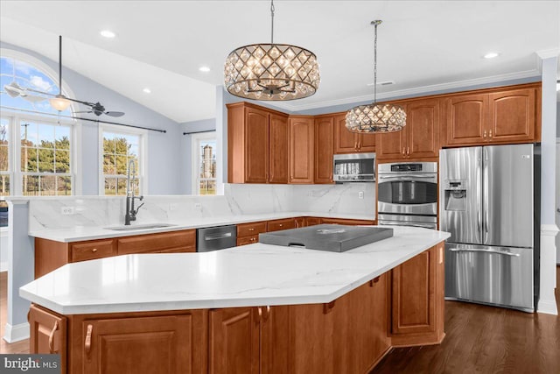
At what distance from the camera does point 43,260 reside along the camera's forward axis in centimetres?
289

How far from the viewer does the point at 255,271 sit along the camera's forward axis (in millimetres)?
1564

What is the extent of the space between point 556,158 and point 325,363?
5.72 metres

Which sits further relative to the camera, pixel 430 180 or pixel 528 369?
pixel 430 180

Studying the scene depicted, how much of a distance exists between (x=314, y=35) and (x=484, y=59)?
1.83 m

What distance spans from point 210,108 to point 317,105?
102 inches

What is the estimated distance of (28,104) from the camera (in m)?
5.94

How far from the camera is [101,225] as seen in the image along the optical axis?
11.3ft

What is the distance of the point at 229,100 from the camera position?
4652 mm

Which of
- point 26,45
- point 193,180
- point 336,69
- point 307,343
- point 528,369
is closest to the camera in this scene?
point 307,343

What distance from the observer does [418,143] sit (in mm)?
4410

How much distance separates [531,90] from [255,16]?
2.99 meters

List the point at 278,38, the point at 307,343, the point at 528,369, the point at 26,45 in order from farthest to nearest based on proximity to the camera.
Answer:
the point at 26,45, the point at 278,38, the point at 528,369, the point at 307,343

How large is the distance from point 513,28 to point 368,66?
1.35 meters

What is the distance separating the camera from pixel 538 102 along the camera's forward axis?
3.77 metres

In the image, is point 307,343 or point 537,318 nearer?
point 307,343

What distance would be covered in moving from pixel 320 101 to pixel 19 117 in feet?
15.7

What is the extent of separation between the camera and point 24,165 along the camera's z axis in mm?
5906

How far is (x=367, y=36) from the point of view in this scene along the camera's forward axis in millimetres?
3193

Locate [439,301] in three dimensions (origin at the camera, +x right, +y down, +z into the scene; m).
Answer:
(1.26, 0.90, 2.87)

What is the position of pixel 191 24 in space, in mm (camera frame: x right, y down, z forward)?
(-730, -1331, 2996)

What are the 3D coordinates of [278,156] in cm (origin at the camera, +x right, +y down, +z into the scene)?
(-2, -43, 515)

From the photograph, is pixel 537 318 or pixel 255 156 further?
pixel 255 156
